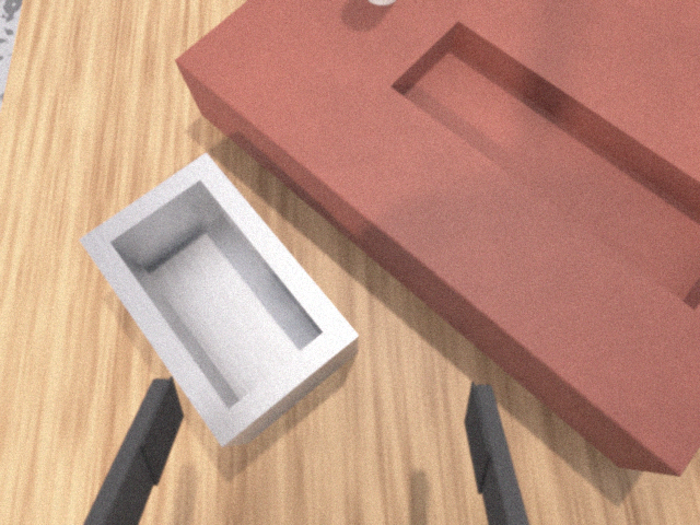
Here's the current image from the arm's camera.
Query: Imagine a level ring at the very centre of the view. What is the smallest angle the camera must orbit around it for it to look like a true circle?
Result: 18°.
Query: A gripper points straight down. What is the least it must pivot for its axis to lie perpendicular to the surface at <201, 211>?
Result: 90°.
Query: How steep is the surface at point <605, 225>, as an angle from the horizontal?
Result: 0°.
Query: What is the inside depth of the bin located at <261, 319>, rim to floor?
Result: 1.1 inches.
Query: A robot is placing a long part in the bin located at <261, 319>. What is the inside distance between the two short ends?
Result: 2.7 inches.
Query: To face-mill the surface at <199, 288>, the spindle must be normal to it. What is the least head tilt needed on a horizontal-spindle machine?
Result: 90°.
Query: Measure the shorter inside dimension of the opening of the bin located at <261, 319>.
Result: 1.4 inches.
